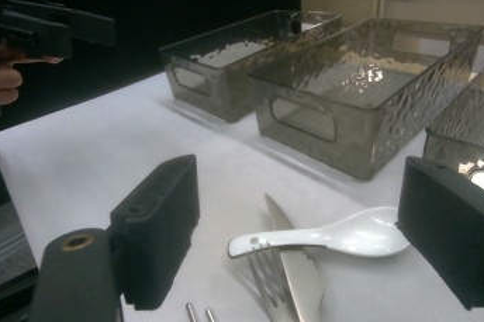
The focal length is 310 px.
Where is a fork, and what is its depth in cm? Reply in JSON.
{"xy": [266, 266], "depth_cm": 22.3}
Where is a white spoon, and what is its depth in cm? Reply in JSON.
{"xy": [365, 235], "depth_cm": 22.5}
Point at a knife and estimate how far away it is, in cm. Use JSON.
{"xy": [298, 267], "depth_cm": 20.4}
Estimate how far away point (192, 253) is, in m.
0.24
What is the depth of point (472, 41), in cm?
35.3
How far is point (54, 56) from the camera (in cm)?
24.4
